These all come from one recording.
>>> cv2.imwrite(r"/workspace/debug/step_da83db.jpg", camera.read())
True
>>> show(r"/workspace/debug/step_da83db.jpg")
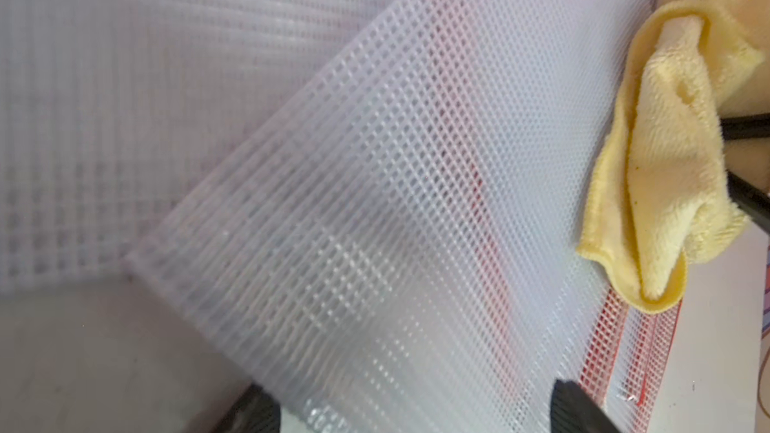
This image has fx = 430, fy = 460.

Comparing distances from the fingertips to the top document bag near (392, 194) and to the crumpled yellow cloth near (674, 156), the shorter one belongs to the top document bag.
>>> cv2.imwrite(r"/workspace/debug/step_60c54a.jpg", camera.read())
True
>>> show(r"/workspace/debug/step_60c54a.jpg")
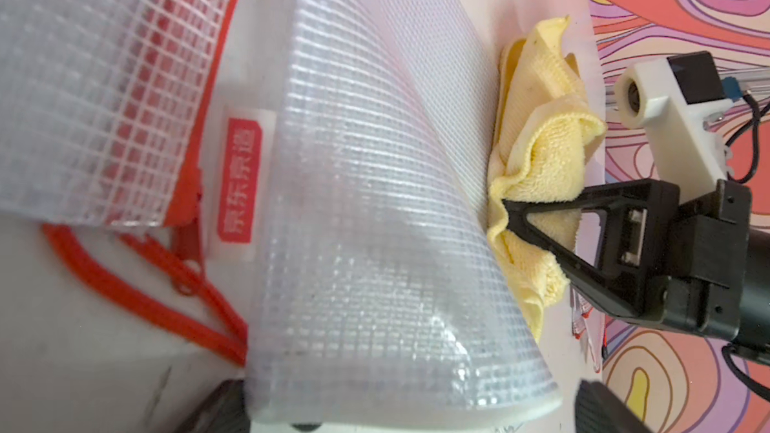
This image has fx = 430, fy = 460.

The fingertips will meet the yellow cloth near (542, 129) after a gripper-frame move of 2.6 inches right, 0.2 inches up and 5.3 inches forward.
